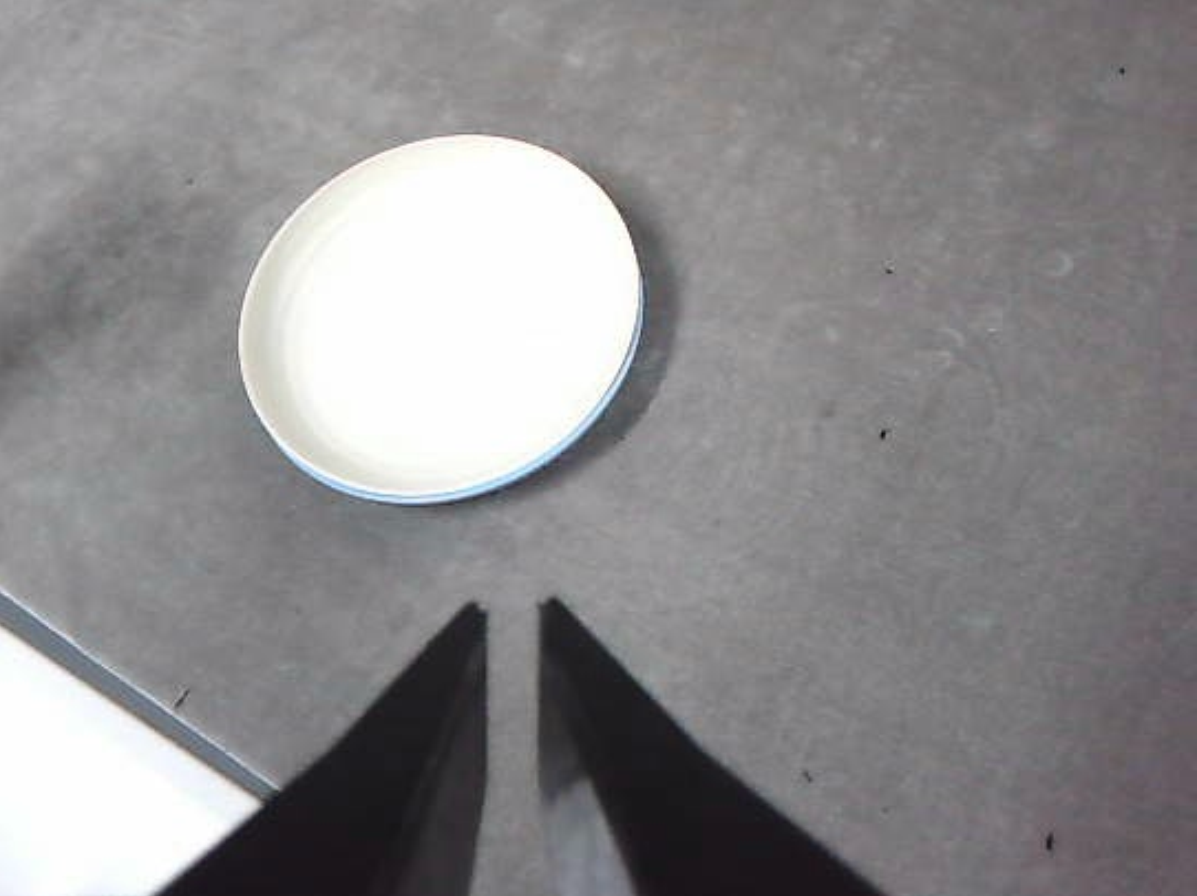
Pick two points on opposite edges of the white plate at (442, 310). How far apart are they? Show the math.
Physical size ≈ 19.9 cm
Edges: (256, 412), (625, 227)
Apparent size = sqrt((625 - 256)^2 + (412 - 227)^2) = 413 px
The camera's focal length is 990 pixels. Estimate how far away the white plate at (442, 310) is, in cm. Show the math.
Depth = focal length * physical size / apparent size = 990 * 19.9 / 413 = 47.7 cm
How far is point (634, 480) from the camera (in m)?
0.447
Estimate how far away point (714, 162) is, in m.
0.531
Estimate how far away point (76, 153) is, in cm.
65.4
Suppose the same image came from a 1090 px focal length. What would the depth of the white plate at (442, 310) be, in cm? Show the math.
Depth = focal length * physical size / apparent size = 1090 * 19.9 / 413 = 52.5 cm
